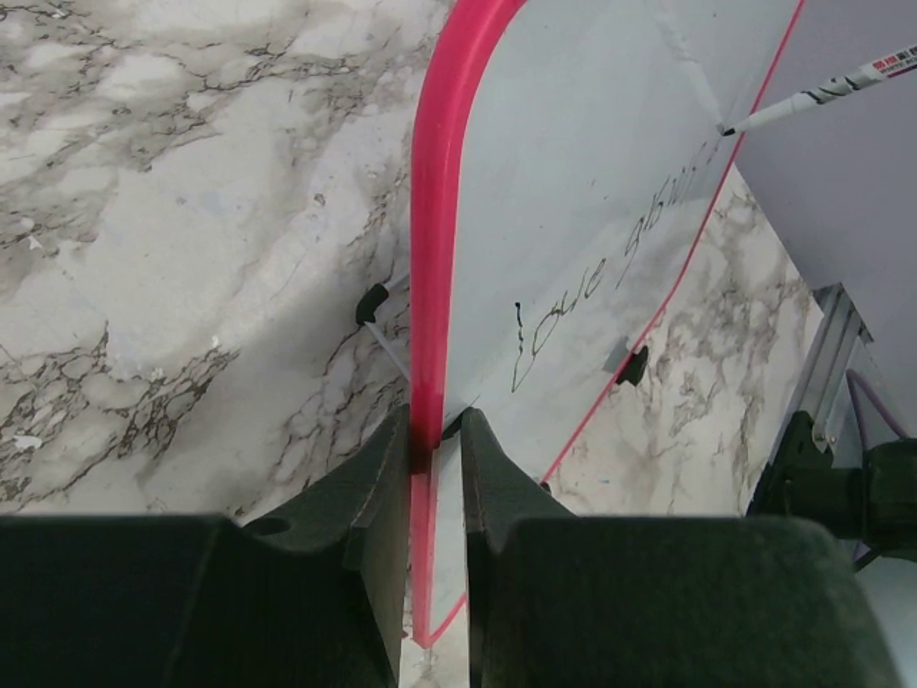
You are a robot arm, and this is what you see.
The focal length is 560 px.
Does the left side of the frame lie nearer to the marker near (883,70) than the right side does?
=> no
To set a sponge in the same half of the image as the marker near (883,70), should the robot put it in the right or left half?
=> right
